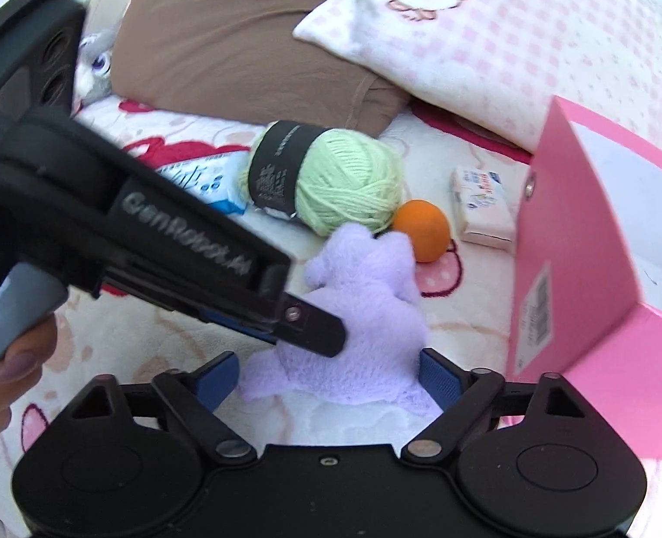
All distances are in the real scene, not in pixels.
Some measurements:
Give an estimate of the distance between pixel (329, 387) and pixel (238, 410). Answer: Around 50 mm.
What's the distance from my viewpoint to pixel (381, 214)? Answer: Around 212 mm.
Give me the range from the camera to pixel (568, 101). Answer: Around 169 mm.
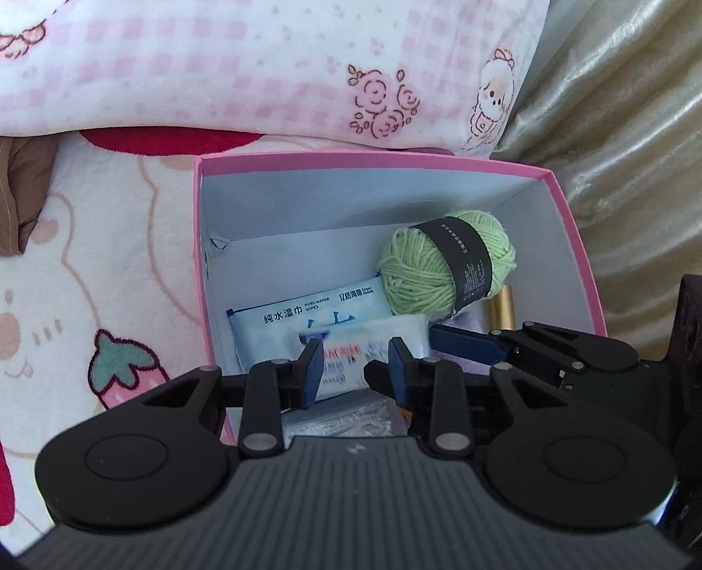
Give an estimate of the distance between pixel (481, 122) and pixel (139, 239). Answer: Around 374 mm.
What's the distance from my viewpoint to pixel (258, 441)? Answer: Around 60 mm.
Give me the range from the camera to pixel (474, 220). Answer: Around 243 mm.
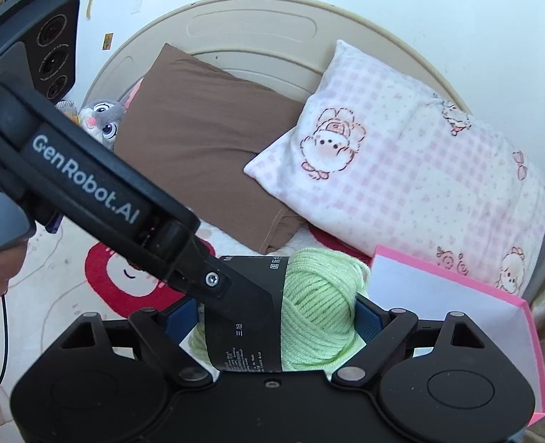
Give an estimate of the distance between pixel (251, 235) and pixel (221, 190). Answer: Around 109 mm.
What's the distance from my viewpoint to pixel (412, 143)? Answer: Around 444 mm.
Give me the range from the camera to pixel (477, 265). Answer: Around 394 mm.
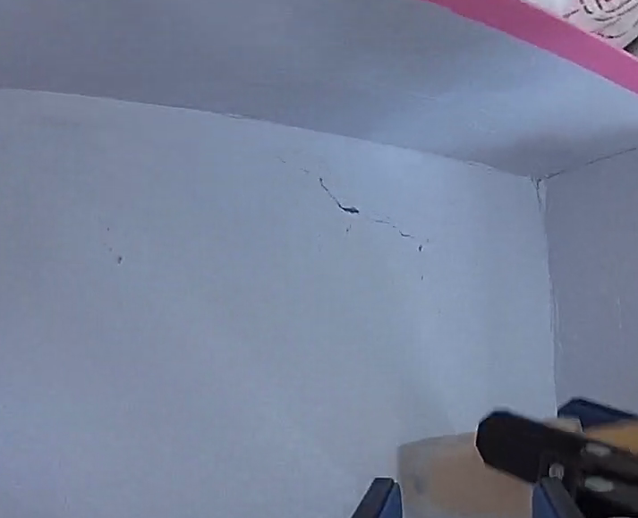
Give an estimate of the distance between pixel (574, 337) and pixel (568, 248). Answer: Around 43 mm.
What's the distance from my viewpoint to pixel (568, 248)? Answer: Around 303 mm.
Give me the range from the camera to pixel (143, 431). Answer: Around 204 mm.
